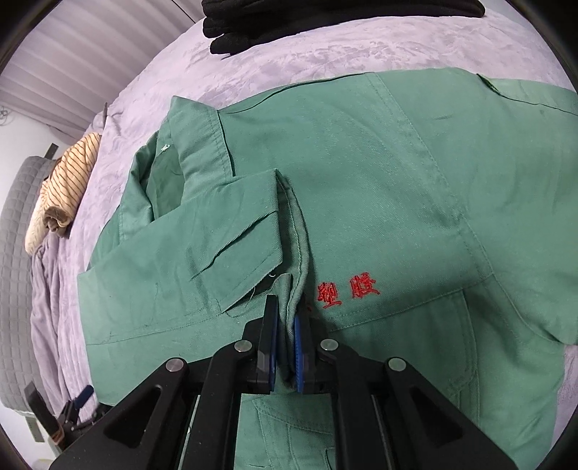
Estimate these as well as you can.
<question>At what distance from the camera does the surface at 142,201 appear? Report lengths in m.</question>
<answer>Looks like 0.194 m.</answer>
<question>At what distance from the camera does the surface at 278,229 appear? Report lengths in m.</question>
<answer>Looks like 0.125 m.</answer>
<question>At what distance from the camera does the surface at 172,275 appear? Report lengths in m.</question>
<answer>Looks like 0.156 m.</answer>
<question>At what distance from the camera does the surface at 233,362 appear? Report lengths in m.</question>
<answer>Looks like 0.067 m.</answer>
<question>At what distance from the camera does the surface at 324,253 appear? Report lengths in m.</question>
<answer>Looks like 0.122 m.</answer>
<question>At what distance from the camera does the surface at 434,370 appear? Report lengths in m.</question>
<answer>Looks like 0.082 m.</answer>
